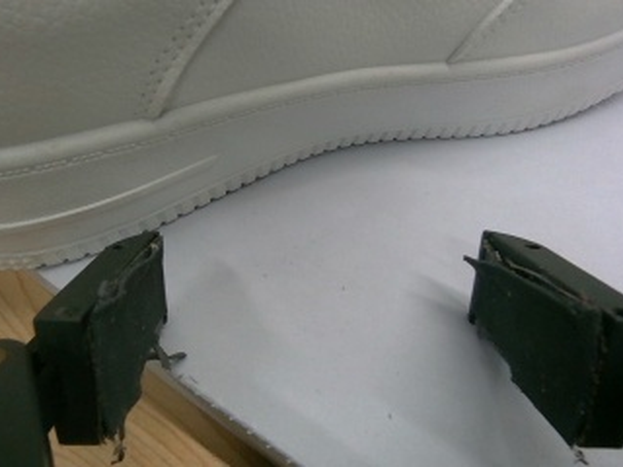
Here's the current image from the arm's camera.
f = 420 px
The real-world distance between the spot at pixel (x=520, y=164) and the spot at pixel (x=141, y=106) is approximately 11.8 cm.
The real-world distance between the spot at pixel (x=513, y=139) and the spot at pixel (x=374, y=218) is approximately 6.3 cm.
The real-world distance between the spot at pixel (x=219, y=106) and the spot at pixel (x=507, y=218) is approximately 8.8 cm.
